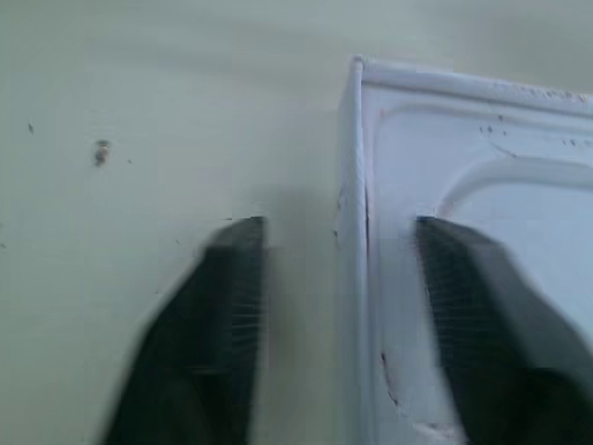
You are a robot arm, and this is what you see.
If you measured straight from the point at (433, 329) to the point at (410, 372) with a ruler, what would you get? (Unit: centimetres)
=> 1.0 cm.
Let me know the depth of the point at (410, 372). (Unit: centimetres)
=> 8.9 cm.
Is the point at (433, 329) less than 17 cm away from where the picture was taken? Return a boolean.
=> True
